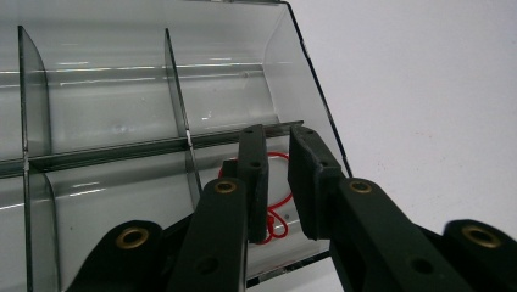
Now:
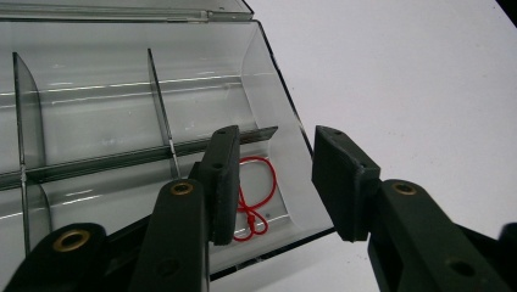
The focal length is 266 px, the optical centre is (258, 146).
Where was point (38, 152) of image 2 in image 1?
[43, 138]
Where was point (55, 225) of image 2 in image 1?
[60, 218]
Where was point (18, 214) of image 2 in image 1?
[21, 205]
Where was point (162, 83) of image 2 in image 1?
[179, 68]
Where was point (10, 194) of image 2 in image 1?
[11, 182]
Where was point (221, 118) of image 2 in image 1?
[240, 109]
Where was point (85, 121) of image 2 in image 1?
[95, 105]
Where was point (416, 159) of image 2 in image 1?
[444, 163]
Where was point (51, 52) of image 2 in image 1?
[60, 29]
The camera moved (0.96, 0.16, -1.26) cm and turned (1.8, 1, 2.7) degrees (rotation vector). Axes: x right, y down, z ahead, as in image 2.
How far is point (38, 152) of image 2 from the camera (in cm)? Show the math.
In image 1: (43, 138)
Lens distortion: small
With the camera's turn undone = (43, 138) rotated by (-1.8, -1, -2.7) degrees = (35, 157)
Shift in y = 157 - 152 = 5 px, too small to triangulate
Estimated depth ≈ 12.2 cm
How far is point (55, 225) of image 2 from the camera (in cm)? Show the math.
In image 1: (60, 218)
Lens distortion: small
With the camera's turn undone = (60, 218) rotated by (-1.8, -1, -2.7) degrees = (55, 238)
Shift in y = 238 - 225 = 13 px
Pixels from centre = 238 - 146 = 92 px
Depth = (focal length · move down - pixels from centre · move ahead) / shift = (266 · 0.16 - 92 · (-1.26)) / 13 = (42.56 - (-115.92)) / 13 = 158.48 / 13 = 12.2 cm
